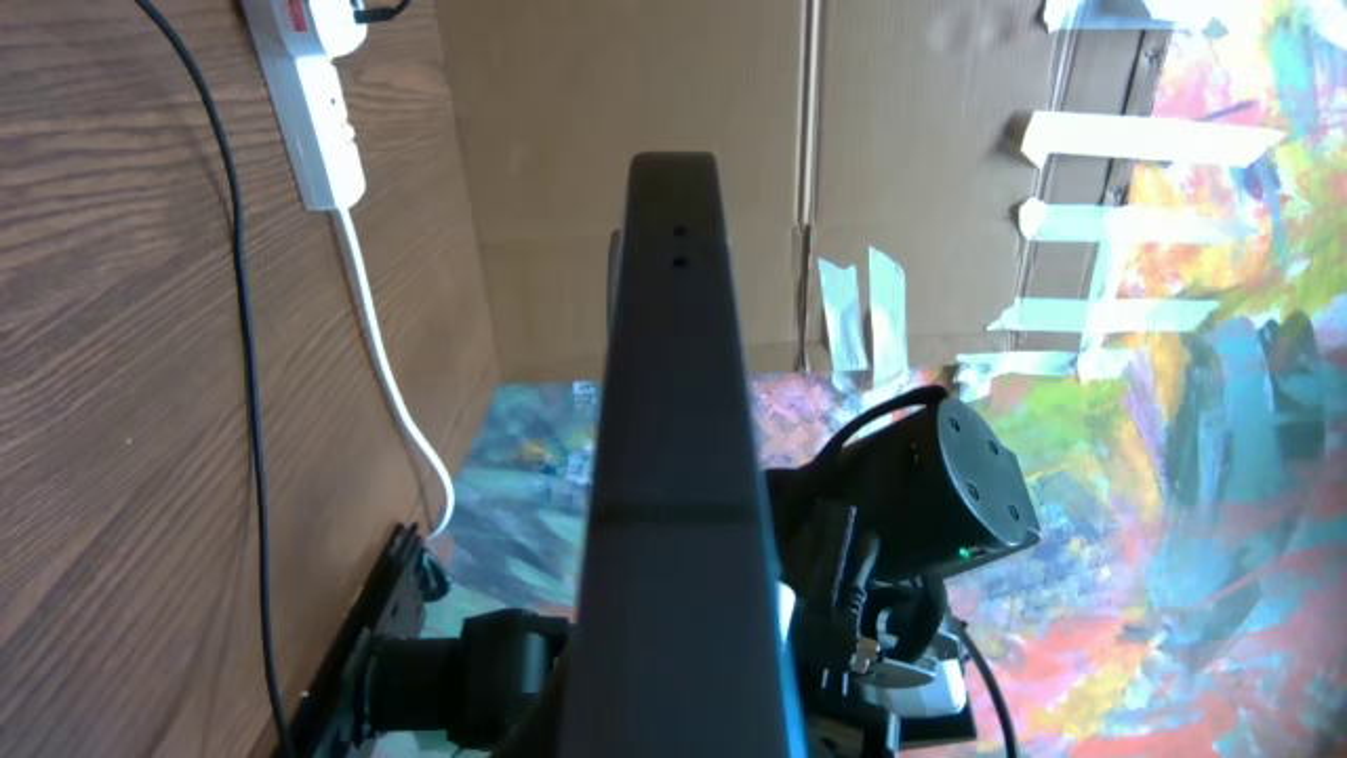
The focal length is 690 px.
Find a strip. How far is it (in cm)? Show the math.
Position in the image: (1097, 135)
Endpoints: (1023, 140), (1280, 140)
Apparent size = 1280 - 1023 = 257 px
Real size ≈ 33.8 cm
Depth = focal length × real size / apparent size = 690 × 33.8 / 257 = 90.7 cm
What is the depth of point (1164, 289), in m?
0.96
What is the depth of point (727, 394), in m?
0.07
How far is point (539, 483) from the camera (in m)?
1.10
